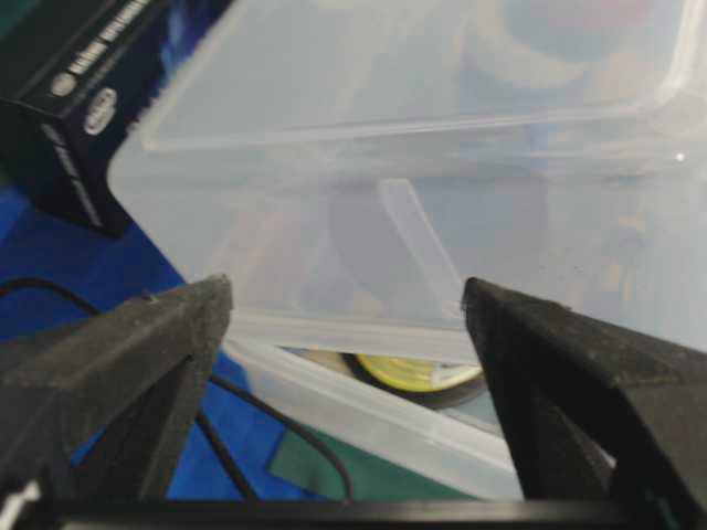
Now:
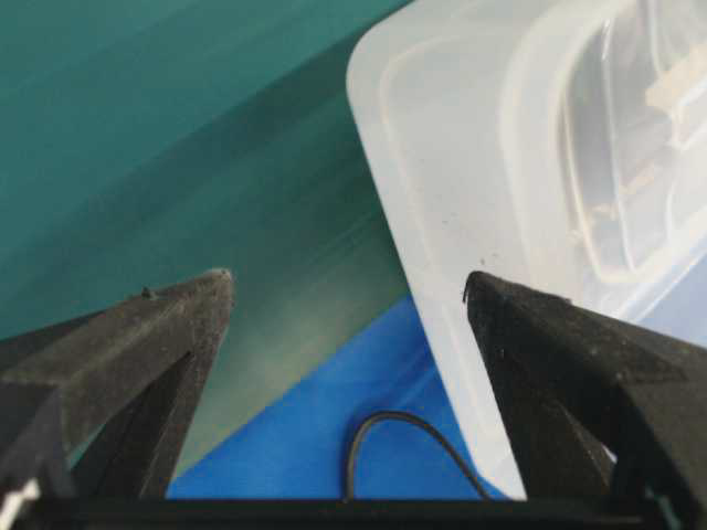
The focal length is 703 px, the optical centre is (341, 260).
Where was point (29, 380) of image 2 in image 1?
on the gripper
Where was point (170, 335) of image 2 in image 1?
on the gripper
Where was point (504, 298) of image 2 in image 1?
on the gripper
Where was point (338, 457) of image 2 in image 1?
out of view
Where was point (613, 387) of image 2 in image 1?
on the gripper
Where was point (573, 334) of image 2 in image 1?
on the gripper
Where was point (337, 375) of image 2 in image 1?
out of view
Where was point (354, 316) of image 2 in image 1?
out of view
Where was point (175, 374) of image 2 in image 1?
on the gripper
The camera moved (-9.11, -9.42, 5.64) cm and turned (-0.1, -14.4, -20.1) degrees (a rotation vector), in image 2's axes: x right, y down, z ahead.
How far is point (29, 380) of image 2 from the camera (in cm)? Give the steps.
Same point in image 1: it moves with the camera, so can't triangulate
Depth by eye: about 9.4 cm
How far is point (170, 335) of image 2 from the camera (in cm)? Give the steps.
Same point in image 1: it moves with the camera, so can't triangulate
Depth by eye: about 12.7 cm
